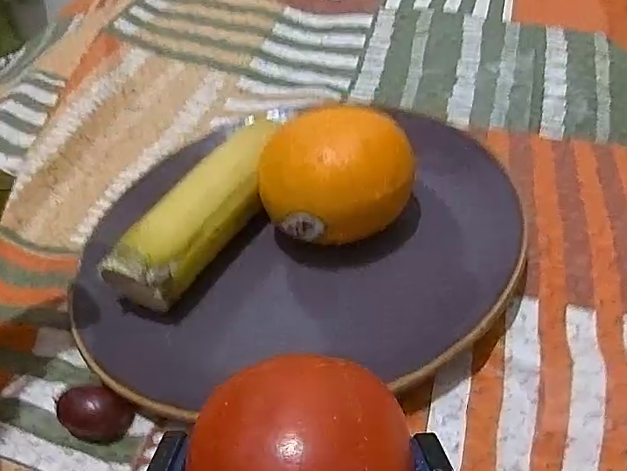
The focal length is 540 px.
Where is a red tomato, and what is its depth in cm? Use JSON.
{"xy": [299, 465], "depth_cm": 9.0}
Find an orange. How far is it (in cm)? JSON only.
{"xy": [333, 172], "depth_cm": 18.9}
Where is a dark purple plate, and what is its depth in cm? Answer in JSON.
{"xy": [410, 295], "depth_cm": 19.0}
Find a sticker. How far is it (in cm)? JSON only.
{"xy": [299, 224], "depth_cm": 19.9}
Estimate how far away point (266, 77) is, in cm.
35.9
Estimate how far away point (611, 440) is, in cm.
14.9
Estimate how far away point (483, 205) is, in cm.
20.4
